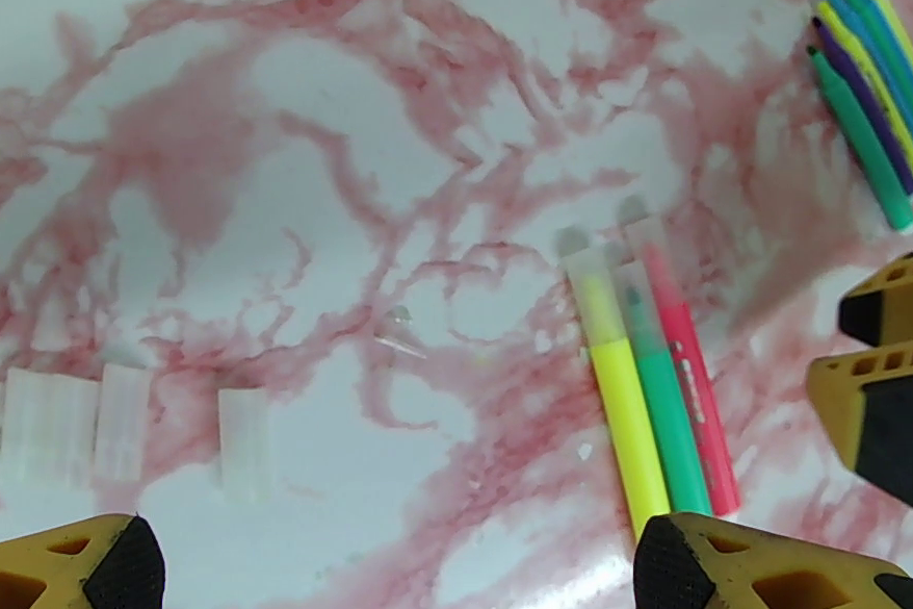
Q1. If the green pen located at 840,98 were turned to face the yellow pen located at 585,268, would it be facing to the left or right in the photo?
A1. left

Q2. Would pushing the green pen located at 840,98 toward the pink pen located at 646,238 send it rightward in this image?
A2. no

Q3. If the image were mistakenly rotated a full 360 degrees, which side of centre would the pink pen located at 646,238 land on, right or left?
A3. right

Q4. Reading the camera's view from left to right, is the gripper reached after the yellow pen located at 585,268?
A4. no

